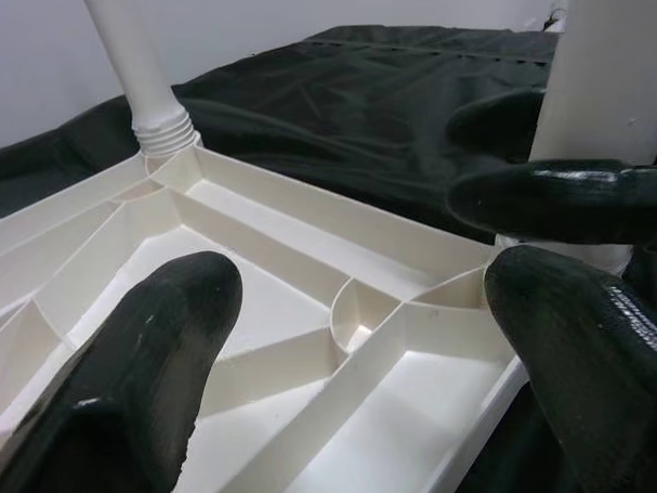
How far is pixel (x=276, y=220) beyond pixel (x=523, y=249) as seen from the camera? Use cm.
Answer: 22.3
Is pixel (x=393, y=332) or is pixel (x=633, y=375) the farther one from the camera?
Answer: pixel (x=393, y=332)
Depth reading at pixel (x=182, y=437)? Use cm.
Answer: 7.2
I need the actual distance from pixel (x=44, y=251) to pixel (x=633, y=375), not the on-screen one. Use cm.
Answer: 33.4
